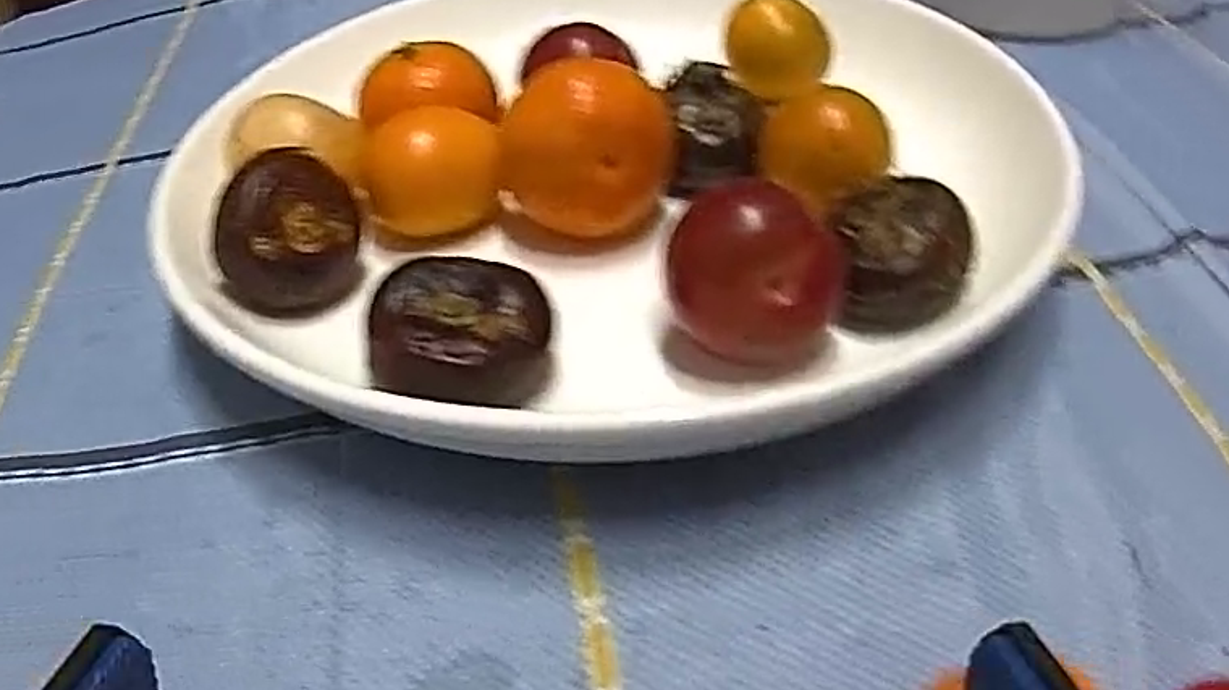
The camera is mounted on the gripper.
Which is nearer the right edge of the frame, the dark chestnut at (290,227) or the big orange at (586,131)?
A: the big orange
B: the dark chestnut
A: the big orange
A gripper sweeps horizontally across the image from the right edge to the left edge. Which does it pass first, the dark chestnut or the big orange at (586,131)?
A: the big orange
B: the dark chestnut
A: the big orange
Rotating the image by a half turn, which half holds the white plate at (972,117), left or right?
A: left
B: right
A: left
